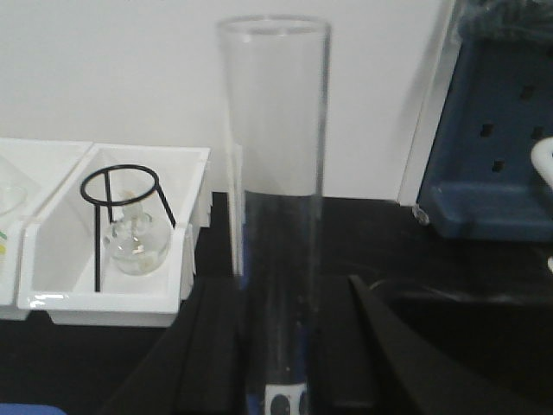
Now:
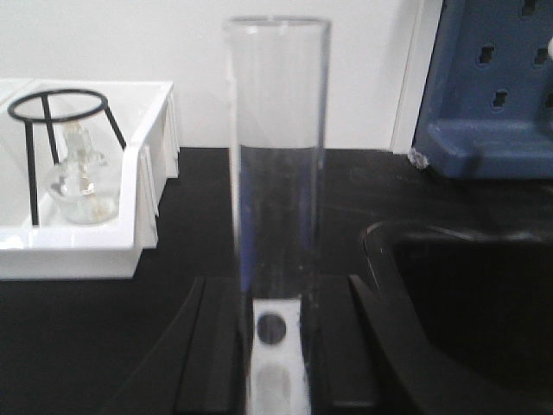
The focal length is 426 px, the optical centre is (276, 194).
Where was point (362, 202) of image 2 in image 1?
[368, 258]
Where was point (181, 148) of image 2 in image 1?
[212, 192]
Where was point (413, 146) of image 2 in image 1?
[417, 202]
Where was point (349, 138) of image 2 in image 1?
[361, 189]
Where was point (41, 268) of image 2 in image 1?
[103, 317]
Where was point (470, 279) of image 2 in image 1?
[457, 333]
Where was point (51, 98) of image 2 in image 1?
[111, 173]
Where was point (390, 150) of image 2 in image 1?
[398, 202]
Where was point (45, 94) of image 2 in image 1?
[107, 170]
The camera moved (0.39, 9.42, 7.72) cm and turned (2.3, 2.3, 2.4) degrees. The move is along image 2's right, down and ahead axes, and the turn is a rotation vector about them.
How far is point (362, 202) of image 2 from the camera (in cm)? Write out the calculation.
In image 1: (368, 258)
Lens distortion: small
Corrected for the turn = (368, 258) rotated by (-2.3, -2.3, -2.4) degrees = (354, 271)
Disparity in y = 271 - 202 = 69 px
Pixels from centre = 271 - 194 = 77 px
Depth = (focal length * move down - pixels from centre * move ahead) / disparity = (426 * 9.42 - 77 * 7.72) / 69 = (4012.92 - 594.44) / 69 = 3418.48 / 69 = 49.5 cm
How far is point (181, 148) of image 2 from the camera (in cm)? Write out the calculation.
In image 1: (212, 192)
Lens distortion: small
Corrected for the turn = (212, 192) rotated by (-2.3, -2.3, -2.4) degrees = (195, 212)
Disparity in y = 212 - 148 = 64 px
Pixels from centre = 212 - 194 = 18 px
Depth = (focal length * move down - pixels from centre * move ahead) / disparity = (426 * 9.42 - 18 * 7.72) / 64 = (4012.92 - 138.96) / 64 = 3873.96 / 64 = 60.5 cm
